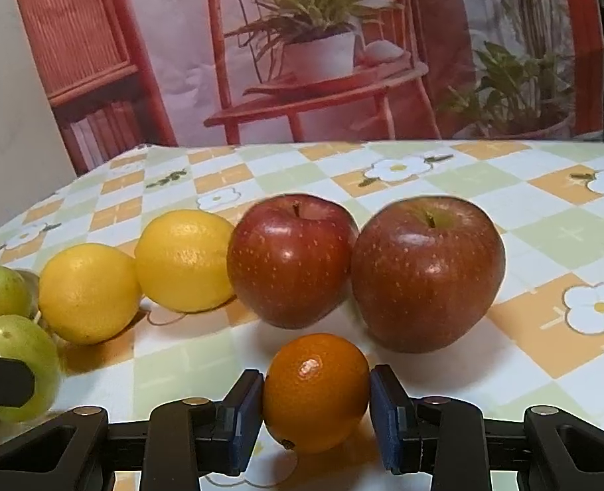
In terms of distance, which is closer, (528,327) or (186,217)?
(528,327)

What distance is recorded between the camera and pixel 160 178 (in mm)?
523

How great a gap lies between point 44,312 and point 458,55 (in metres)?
0.951

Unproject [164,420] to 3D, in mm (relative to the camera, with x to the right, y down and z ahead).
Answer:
(-27, 34, 91)

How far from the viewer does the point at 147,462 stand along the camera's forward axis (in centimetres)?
7.3

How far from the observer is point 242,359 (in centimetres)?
22.8

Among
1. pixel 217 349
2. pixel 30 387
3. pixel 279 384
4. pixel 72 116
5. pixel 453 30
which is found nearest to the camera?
pixel 279 384

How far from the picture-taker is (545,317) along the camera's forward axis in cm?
19.8

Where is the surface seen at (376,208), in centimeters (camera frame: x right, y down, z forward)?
(5.1, -2.5, 33.4)

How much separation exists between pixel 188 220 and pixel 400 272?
127 millimetres

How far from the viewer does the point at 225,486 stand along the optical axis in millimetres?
163

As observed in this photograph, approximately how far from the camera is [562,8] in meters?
0.928

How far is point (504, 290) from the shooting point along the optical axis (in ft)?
0.733

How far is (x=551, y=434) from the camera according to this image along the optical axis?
7.4 centimetres

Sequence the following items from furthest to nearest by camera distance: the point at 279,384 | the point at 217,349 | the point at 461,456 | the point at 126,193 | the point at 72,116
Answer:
the point at 72,116, the point at 126,193, the point at 217,349, the point at 279,384, the point at 461,456

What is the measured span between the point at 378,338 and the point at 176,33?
0.795m

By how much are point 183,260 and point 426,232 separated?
0.408 ft

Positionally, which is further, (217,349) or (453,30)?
(453,30)

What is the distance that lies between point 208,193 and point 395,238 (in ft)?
0.942

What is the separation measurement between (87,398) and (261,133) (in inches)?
30.55

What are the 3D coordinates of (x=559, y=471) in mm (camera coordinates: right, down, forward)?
(38, 33, 61)

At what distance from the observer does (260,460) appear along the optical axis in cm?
17.1

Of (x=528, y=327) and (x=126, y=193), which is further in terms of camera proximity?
(x=126, y=193)
